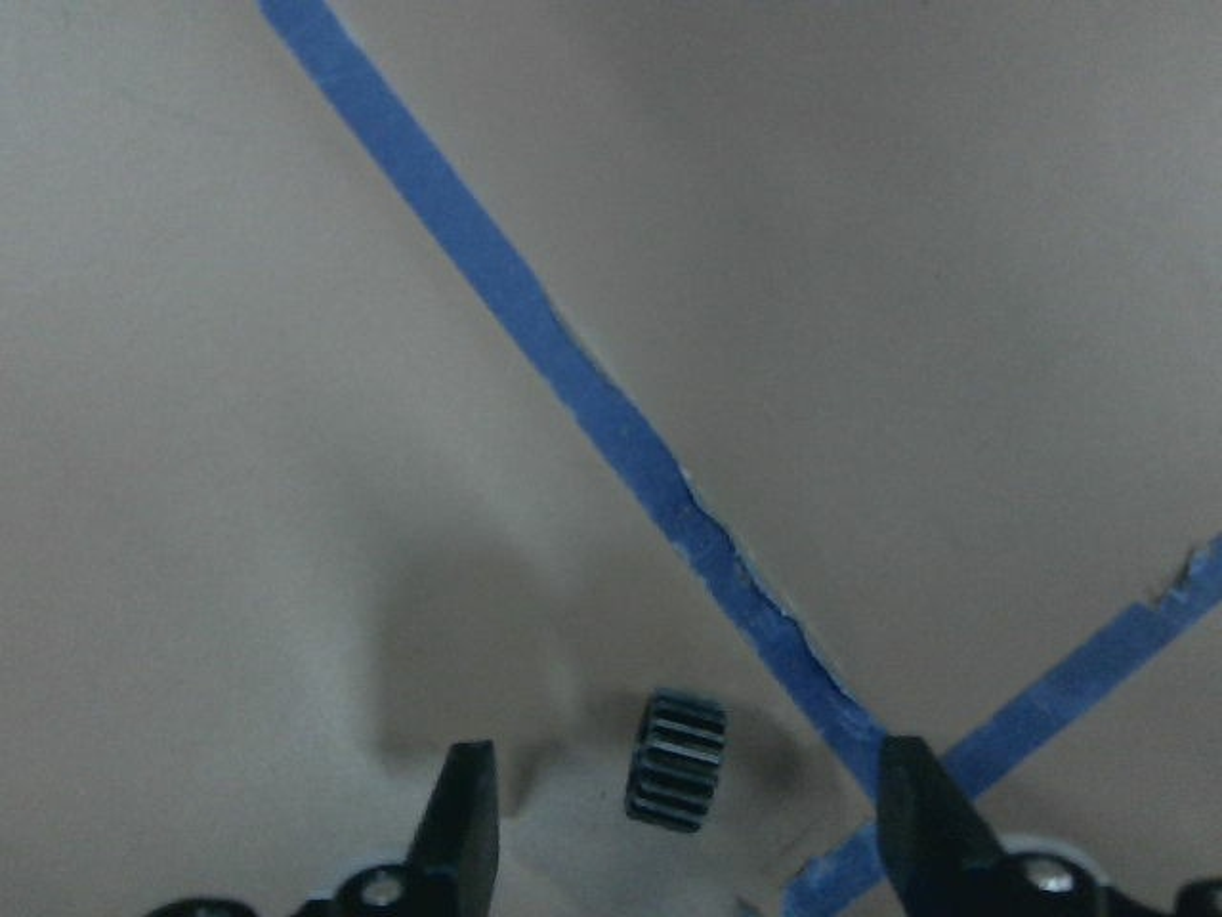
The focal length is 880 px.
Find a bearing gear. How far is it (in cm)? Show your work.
Position in the image: (676, 757)
Edge pixels: (662, 828), (691, 696)
Size in the image = √((691 − 662)² + (828 − 696)²) = 135 px
True size ≈ 2.2 cm
Depth = focal length × true size ÷ size in the image = 880 × 2.2 ÷ 135 = 14.3 cm
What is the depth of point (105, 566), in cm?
15.4
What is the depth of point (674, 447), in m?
0.155
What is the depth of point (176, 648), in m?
0.155
